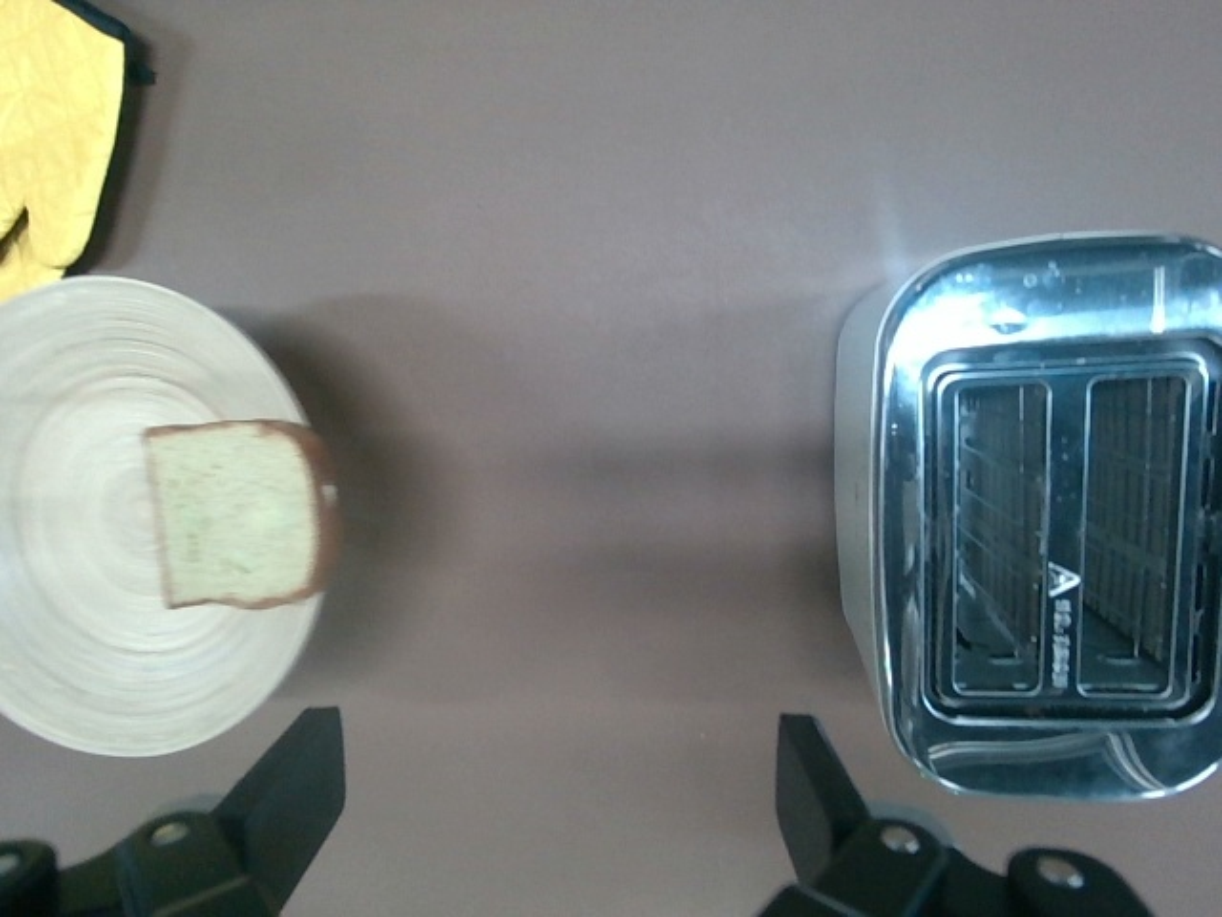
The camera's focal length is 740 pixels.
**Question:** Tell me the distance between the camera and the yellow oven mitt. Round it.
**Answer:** The yellow oven mitt sits about 0.53 m away.

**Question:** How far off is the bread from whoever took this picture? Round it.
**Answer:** Roughly 0.44 m from the viewpoint.

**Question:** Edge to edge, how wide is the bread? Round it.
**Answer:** roughly 0.11 m

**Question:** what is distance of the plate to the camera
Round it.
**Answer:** Around 0.54 m.

